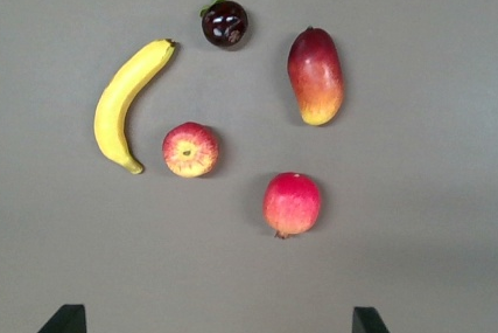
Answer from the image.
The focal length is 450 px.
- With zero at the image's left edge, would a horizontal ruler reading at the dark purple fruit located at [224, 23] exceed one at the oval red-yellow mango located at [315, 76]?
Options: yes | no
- no
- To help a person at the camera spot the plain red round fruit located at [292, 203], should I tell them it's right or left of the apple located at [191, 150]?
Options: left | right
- right
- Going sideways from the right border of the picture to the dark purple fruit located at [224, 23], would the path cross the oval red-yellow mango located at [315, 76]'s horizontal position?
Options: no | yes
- yes
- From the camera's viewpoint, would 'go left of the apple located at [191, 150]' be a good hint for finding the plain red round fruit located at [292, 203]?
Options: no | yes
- no
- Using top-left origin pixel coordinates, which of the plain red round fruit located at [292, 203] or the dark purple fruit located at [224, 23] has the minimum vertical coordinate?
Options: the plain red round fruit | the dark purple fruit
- the dark purple fruit
